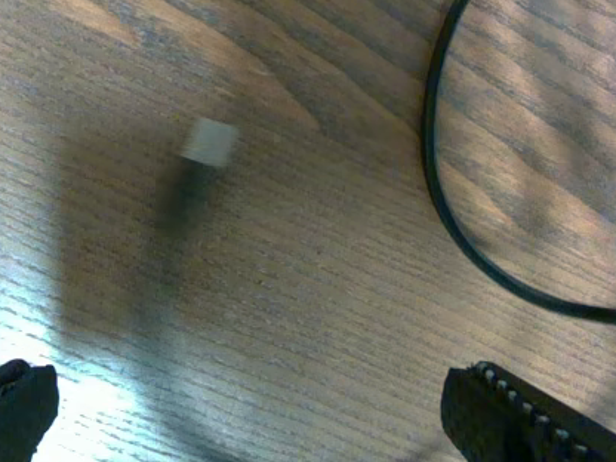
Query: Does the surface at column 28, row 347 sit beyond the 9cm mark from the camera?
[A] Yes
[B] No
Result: A
